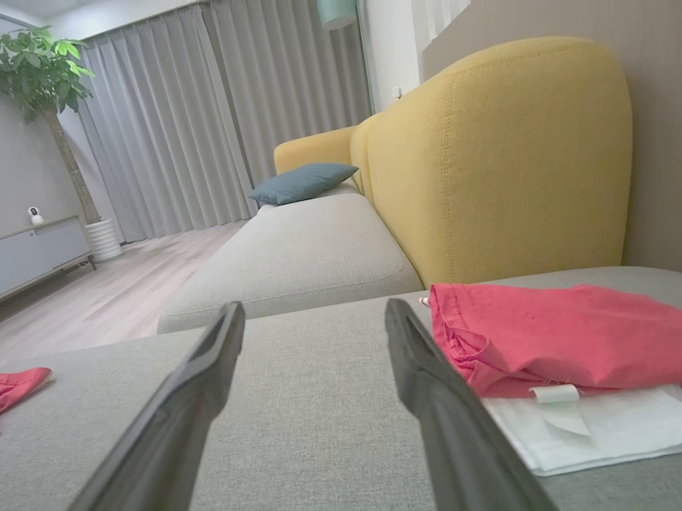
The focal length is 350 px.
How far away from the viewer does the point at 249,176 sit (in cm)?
379.7

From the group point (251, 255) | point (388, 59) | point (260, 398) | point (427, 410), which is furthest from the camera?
point (388, 59)

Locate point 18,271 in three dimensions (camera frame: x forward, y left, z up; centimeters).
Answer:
(211.5, 215.7, -9.8)

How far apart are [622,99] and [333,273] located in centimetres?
51.2

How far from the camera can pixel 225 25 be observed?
11.181 ft

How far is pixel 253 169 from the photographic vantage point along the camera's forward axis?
149.29 inches

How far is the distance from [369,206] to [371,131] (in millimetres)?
315

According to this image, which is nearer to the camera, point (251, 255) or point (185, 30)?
point (251, 255)

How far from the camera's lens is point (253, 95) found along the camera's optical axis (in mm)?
3598

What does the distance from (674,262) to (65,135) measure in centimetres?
418.2

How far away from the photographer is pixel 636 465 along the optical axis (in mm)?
202

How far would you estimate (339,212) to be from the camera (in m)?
1.21

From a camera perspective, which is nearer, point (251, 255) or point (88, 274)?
point (251, 255)

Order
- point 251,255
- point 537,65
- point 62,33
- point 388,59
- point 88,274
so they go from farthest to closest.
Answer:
point 62,33 → point 88,274 → point 388,59 → point 251,255 → point 537,65

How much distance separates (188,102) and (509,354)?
159.61 inches

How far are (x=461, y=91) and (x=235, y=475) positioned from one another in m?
0.56

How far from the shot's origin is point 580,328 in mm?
274

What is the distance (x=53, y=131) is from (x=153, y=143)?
35.47 inches

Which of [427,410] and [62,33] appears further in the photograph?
[62,33]

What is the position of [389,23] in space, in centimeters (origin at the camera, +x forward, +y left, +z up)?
(219.5, -28.4, 137.9)

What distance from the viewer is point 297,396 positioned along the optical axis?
0.976 feet

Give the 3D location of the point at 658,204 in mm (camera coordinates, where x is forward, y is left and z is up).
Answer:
(546, -467, 74)

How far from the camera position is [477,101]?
1.753ft
